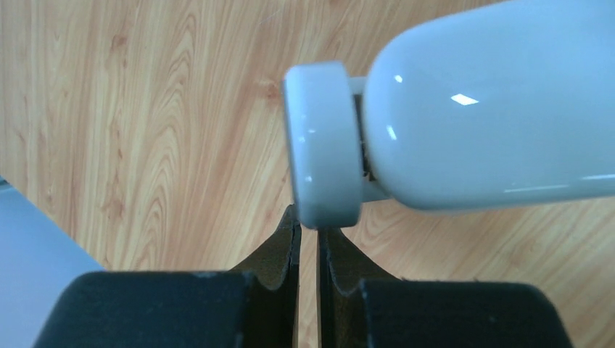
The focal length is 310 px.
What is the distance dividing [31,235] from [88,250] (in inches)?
5.01

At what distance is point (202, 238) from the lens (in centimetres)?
31.7

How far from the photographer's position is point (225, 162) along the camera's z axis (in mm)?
279

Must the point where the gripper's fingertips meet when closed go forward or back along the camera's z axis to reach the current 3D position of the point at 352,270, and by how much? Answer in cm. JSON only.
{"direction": "back", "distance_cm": 7.3}

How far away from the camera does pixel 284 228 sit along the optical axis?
11.2 centimetres

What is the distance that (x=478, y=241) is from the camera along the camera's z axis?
0.676 ft

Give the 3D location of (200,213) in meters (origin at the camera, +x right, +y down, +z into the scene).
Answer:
(-0.111, 0.036, 0.309)

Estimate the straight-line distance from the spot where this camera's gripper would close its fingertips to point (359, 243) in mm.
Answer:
107

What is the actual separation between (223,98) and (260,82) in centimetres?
4.0

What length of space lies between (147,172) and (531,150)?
0.337 metres

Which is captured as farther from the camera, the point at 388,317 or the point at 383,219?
the point at 383,219

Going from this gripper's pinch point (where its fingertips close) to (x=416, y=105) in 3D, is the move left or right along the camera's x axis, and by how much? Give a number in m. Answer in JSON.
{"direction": "right", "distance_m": 0.029}

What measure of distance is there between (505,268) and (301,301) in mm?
167

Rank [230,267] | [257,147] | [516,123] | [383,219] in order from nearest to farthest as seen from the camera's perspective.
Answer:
[516,123], [383,219], [257,147], [230,267]

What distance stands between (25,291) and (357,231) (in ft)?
1.474

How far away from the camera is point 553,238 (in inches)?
7.37

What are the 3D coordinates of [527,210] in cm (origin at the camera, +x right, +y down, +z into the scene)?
(13.1, 2.1, 18.9)

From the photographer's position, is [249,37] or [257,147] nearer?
[249,37]

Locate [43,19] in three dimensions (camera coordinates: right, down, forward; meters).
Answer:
(-0.292, -0.170, 0.336)

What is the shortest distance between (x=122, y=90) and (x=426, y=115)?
327 mm

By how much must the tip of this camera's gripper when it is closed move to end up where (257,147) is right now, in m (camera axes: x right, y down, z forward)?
(-0.045, -0.042, 0.112)

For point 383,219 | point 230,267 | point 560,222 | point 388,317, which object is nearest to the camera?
point 388,317

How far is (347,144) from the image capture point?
90 mm

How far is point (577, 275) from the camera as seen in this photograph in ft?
0.613

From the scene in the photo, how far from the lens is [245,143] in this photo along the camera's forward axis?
265 millimetres

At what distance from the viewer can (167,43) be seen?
27.3cm
